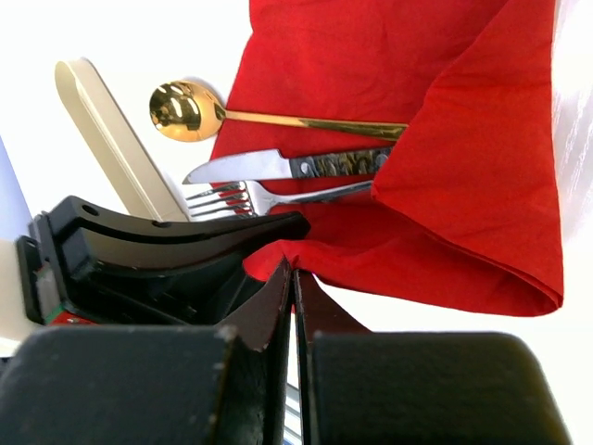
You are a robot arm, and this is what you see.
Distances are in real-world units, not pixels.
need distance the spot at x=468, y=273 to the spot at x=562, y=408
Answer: ~90 millimetres
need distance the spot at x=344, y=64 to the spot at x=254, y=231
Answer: ~91 millimetres
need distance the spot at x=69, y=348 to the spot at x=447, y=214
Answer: ~129 millimetres
